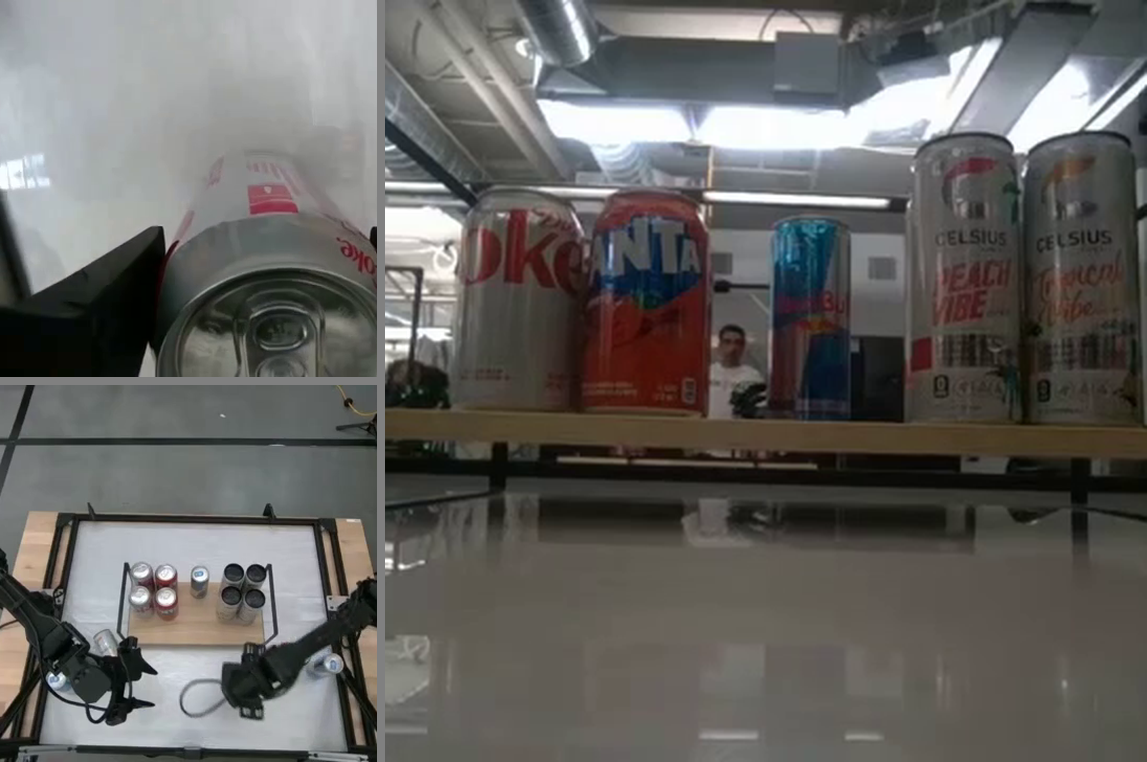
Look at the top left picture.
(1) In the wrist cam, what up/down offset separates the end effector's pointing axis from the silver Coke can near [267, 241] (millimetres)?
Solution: 18 up
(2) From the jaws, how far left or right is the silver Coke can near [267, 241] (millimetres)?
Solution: 4 to the left
